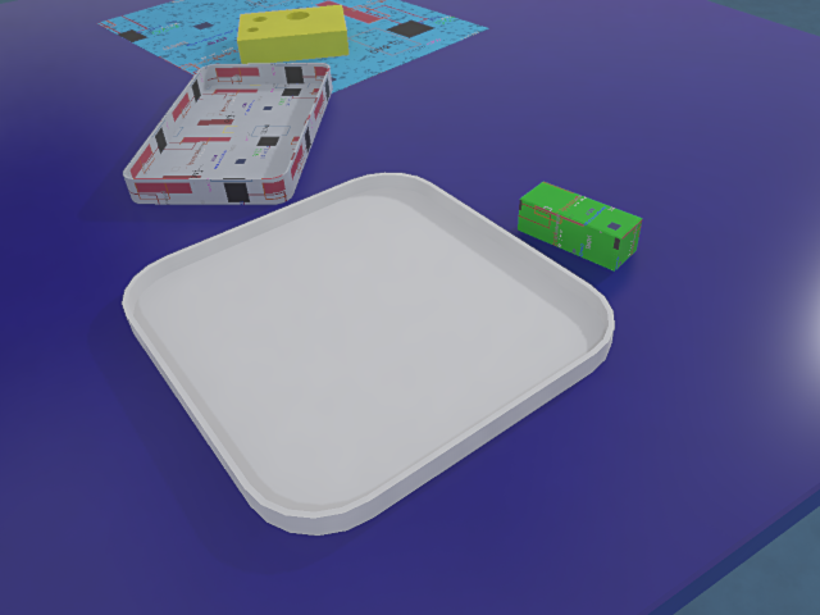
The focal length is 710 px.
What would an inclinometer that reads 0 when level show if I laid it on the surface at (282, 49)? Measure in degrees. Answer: 90
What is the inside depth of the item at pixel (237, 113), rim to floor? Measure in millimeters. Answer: 21
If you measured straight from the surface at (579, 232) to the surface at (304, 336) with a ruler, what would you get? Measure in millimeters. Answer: 200
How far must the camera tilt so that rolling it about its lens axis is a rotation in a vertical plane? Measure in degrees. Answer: 41
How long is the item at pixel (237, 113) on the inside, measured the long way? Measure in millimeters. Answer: 226
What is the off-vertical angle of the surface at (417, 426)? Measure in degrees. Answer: 90
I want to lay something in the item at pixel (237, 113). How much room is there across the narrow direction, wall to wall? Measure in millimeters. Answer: 133
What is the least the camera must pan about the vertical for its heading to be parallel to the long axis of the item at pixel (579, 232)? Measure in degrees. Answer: 46
